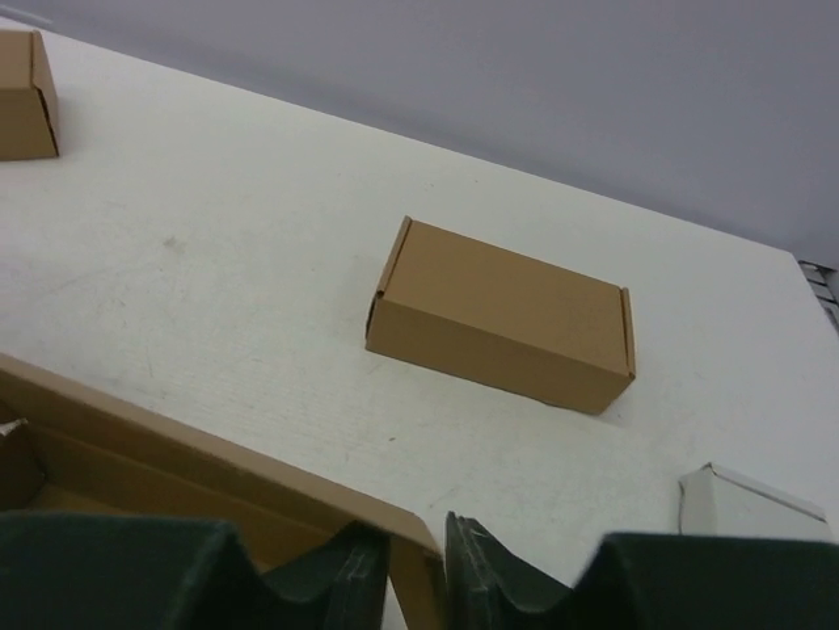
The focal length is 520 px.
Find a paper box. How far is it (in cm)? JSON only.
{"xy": [724, 504], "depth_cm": 30.8}
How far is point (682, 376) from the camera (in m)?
0.417
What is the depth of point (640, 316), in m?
0.457
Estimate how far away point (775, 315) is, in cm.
50.2
